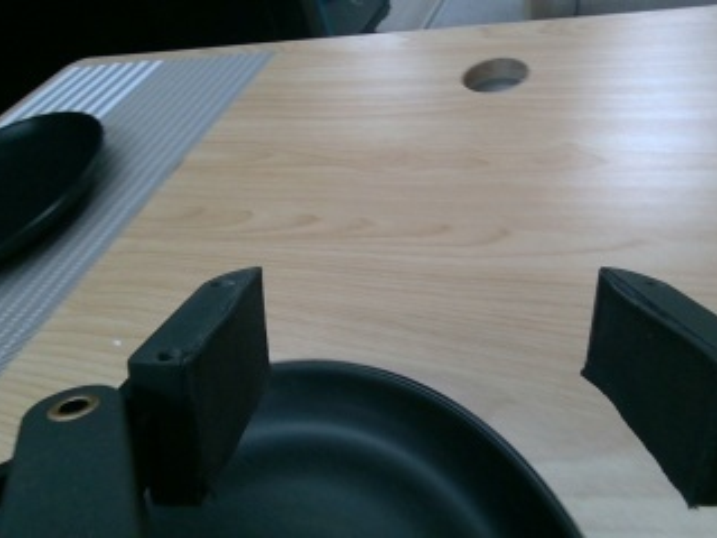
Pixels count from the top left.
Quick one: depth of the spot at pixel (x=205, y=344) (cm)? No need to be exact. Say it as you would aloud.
seven centimetres

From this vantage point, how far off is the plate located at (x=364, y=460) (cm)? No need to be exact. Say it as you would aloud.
eighteen centimetres

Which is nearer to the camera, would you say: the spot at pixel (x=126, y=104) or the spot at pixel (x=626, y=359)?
the spot at pixel (x=626, y=359)

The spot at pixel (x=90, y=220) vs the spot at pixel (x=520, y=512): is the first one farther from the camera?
yes

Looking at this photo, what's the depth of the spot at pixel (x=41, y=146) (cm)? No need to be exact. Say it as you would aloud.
forty-six centimetres

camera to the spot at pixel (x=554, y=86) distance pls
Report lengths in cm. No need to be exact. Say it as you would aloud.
thirty-three centimetres

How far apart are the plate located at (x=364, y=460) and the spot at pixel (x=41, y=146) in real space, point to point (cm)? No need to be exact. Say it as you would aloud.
forty-four centimetres

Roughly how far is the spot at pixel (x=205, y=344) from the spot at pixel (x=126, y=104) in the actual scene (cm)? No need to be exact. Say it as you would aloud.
fifty-one centimetres

